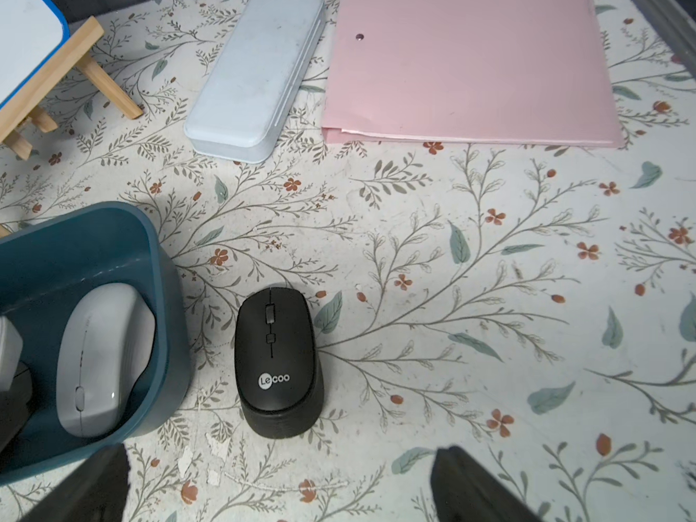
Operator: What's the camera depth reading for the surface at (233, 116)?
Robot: ~31.9 cm
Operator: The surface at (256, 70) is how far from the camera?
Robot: ~34.1 cm
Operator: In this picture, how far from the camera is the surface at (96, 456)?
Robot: ~7.6 cm
